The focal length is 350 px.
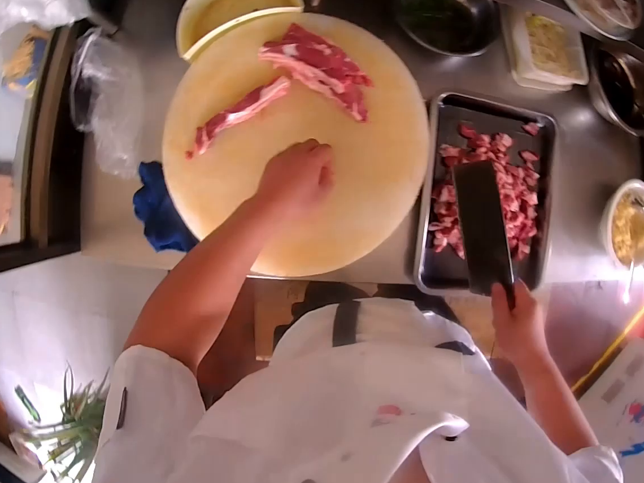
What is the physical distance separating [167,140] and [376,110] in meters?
0.372

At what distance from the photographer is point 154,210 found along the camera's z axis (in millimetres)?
607

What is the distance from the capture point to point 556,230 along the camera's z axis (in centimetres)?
62.0

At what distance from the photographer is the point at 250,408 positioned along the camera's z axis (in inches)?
11.54

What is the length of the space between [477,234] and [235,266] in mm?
337

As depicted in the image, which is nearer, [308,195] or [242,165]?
[308,195]

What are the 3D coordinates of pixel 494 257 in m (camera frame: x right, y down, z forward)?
(0.246, 0.026, 0.453)

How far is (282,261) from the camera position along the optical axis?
0.595 m

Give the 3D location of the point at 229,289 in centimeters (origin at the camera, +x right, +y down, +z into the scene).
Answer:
(-11.0, 5.8, 40.2)

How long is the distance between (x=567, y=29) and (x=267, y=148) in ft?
2.354

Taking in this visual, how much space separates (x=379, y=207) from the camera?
57.8 centimetres

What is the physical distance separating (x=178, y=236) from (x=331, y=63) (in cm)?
42.5

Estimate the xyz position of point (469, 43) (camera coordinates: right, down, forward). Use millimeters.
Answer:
(284, -391, 556)

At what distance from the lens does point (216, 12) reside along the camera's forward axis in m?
0.578

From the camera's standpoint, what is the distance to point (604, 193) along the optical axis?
0.657 metres

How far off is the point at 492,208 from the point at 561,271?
370 millimetres

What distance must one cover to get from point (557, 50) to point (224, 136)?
2.439 ft

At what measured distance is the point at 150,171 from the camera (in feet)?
2.015

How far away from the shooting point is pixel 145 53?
73.9cm
